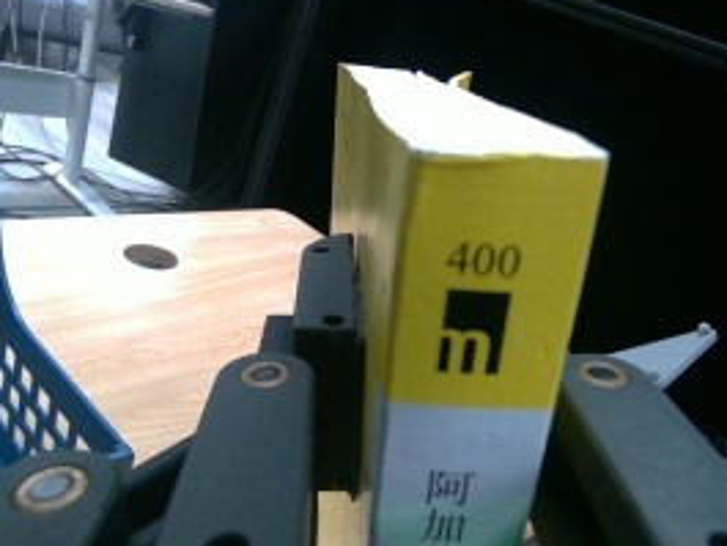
### Point to a book, then give the depth in inches.
(486, 305), 2.4 inches

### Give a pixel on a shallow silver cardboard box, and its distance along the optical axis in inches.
I can't see the shallow silver cardboard box here.

